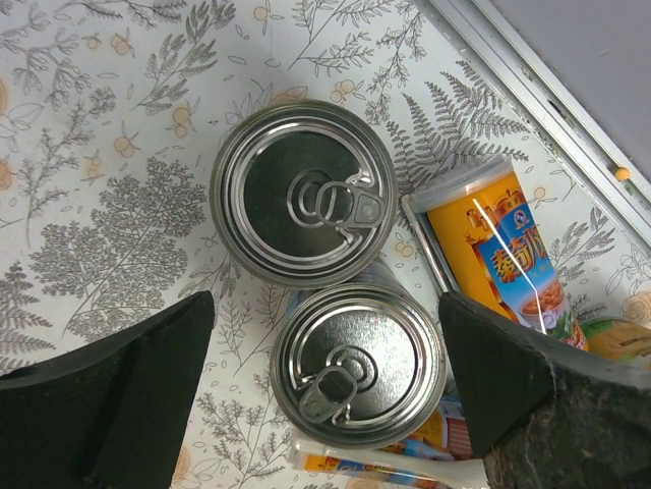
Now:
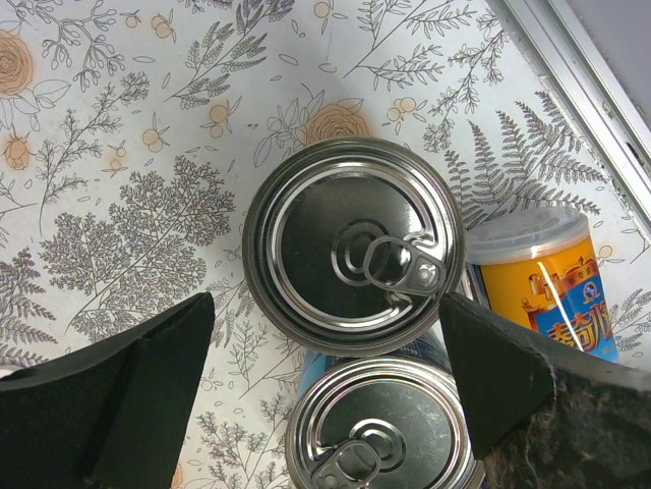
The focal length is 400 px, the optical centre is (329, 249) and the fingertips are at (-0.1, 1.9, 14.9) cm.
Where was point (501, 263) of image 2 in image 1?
[442, 205]
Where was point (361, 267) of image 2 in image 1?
[314, 211]
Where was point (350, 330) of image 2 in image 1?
[313, 267]
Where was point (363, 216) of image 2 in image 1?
[308, 167]
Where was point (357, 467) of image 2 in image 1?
[337, 390]
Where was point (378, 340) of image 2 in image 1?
[338, 271]
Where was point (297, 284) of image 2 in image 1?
[263, 234]
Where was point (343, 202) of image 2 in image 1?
[290, 158]
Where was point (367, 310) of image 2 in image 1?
[325, 247]
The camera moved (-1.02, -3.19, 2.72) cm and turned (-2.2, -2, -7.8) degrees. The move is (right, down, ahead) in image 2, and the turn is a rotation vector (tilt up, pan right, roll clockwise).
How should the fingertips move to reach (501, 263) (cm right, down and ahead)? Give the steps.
In image 1: (442, 205)
Lens distortion: small
Without the rotation = (442, 205) rotated by (2.2, 2, 7.8) degrees = (464, 206)
Disparity in y = 206 - 263 = -57 px
Pixels from centre = 206 - 249 = -43 px
Depth = (focal length * move down - pixels from centre * move ahead) / disparity = (400 * (-3.19) - (-43) * 2.72) / (-57) = (-1276 - (-116.96)) / (-57) = -1159.04 / (-57) = 20.3 cm
Right of the camera = (x - centre x) * depth / focal length = (501 - 329) * 20.3 / 400 = 8.7 cm
Down from the camera = (y - centre y) * depth / focal length = (263 - 249) * 20.3 / 400 = 0.7 cm
Offset = (right, down, depth) - fingertips = (8.7, 0.7, 20.3) - (-0.1, 1.9, 14.9) = (8.8, -1.2, 5.4) cm
Would the fingertips close on that exact spot? no
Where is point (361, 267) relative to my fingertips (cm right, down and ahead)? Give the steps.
In image 1: (314, 211)
Lens distortion: small
Without the rotation = (314, 211) rotated by (2.2, 2, 7.8) degrees = (334, 195)
Disparity in y = 195 - 267 = -72 px
Pixels from centre = 195 - 249 = -54 px
Depth = (focal length * move down - pixels from centre * move ahead) / disparity = (400 * (-3.19) - (-54) * 2.72) / (-72) = (-1276 - (-146.88)) / (-72) = -1129.12 / (-72) = 15.7 cm
Right of the camera = (x - centre x) * depth / focal length = (361 - 329) * 15.7 / 400 = 1.3 cm
Down from the camera = (y - centre y) * depth / focal length = (267 - 249) * 15.7 / 400 = 0.7 cm
Offset = (right, down, depth) - fingertips = (1.3, 0.7, 15.7) - (-0.1, 1.9, 14.9) = (1.4, -1.2, 0.8) cm
Would the fingertips close on that exact spot? maybe
